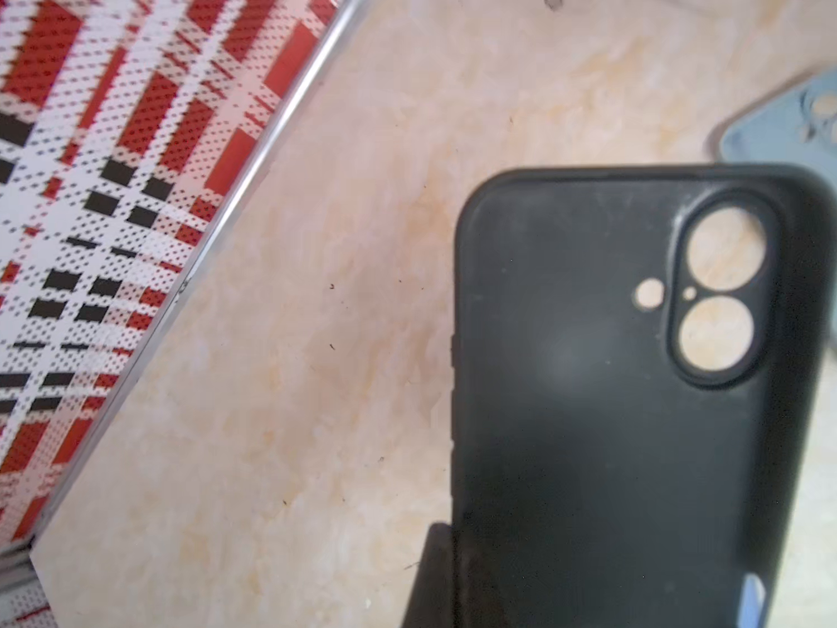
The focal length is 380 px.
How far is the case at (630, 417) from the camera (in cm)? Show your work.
True size ≈ 8.0 cm
Endpoints: (453, 416), (808, 418)
Size in pixels = √((808 − 453)² + (418 − 416)²) = 355 px
Distance = focal length × true size / size in pixels = 380 × 8.0 / 355 = 8.6 cm
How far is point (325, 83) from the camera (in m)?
0.34
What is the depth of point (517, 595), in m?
0.10
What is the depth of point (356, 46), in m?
0.34
